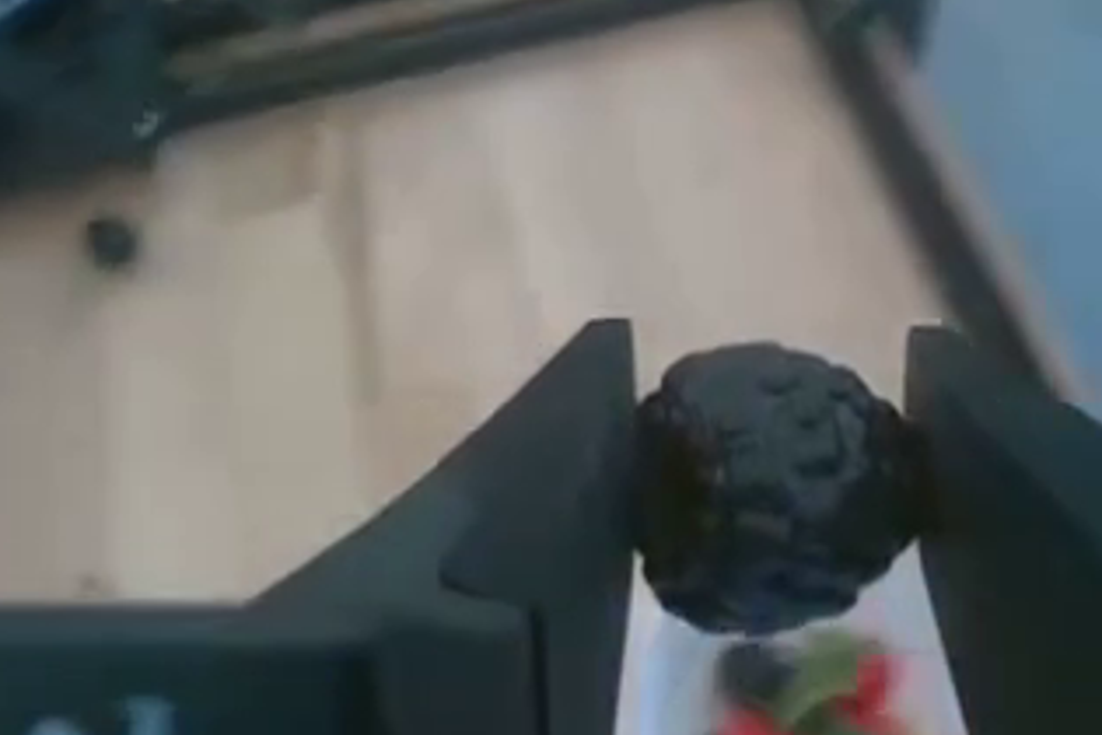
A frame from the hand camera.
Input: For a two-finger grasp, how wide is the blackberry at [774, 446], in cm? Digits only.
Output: 2.3
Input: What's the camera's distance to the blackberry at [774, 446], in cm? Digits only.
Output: 9.2
